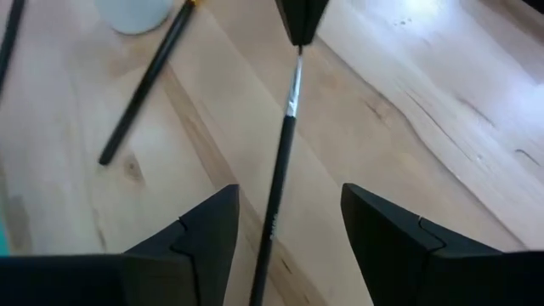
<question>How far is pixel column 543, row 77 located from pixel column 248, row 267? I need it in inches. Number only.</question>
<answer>7.9</answer>
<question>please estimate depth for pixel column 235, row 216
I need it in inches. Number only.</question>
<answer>3.8</answer>
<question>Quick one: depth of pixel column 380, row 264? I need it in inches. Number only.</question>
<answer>3.1</answer>
